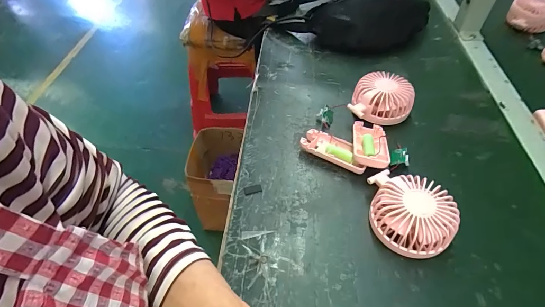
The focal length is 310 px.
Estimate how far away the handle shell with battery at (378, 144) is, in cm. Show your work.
Opposite edges: (373, 124), (373, 168)
True size: about 6.0 cm
Size in the image = 168 - 124 = 44 px
Depth = focal length * true size / size in the image = 310 * 6.0 / 44 = 42.3 cm
